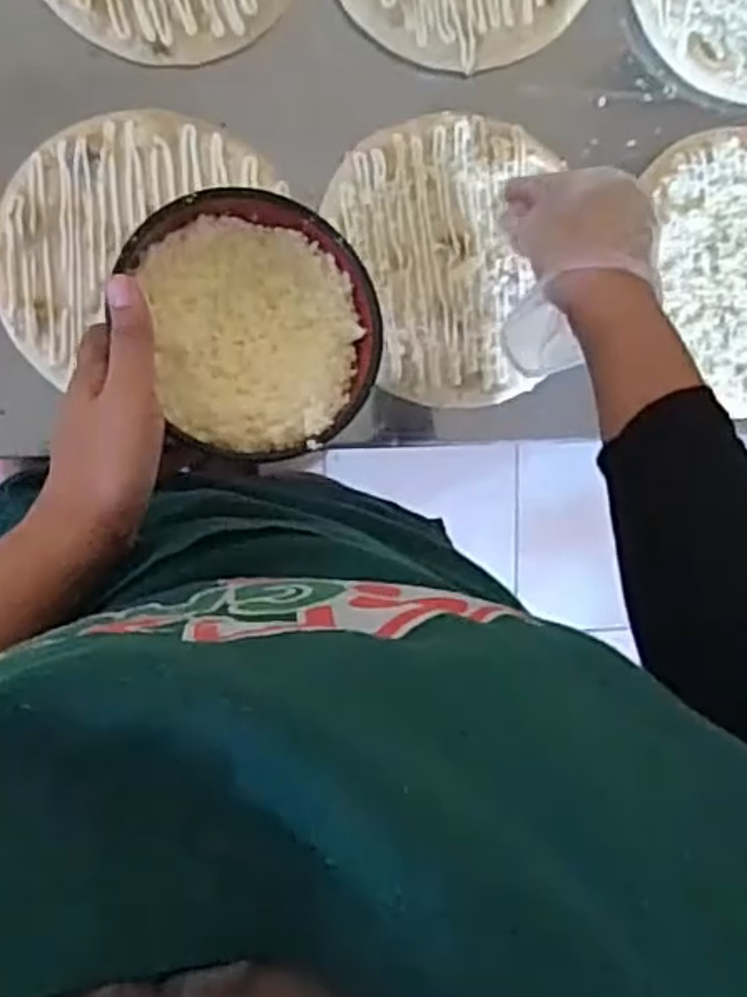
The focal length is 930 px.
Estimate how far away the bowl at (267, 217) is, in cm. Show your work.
Edge pixels: (251, 188), (251, 465)
Real span: about 14.8 cm
Span in the image = 465 - 188 = 277 px
Depth = focal length * real span / span in the image = 930 * 14.8 / 277 = 49.7 cm
